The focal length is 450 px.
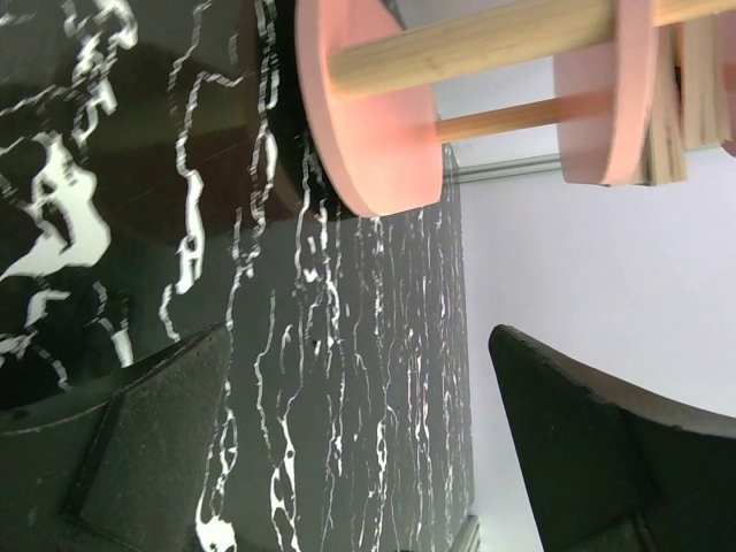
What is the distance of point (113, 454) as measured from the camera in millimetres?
79

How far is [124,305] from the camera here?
0.15m

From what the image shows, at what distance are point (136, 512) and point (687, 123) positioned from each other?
0.38 m

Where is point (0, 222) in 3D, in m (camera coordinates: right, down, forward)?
(-0.099, -0.015, 0.118)

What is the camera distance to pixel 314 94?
0.26 meters

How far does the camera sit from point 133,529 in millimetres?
87

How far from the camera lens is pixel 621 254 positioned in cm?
88.4

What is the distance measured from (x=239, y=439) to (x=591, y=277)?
2.812 ft

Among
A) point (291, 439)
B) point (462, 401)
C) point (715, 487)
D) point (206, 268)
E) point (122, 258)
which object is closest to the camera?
point (715, 487)

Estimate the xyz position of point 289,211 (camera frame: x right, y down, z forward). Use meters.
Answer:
(-0.048, -0.041, 0.266)

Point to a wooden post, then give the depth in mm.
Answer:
(483, 37), 228 mm

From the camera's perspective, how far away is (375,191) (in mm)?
335

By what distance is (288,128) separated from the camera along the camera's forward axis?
0.892 ft

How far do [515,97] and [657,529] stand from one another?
802mm

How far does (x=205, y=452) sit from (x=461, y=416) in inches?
28.74

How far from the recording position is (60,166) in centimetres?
13.5

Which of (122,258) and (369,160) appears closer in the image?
(122,258)
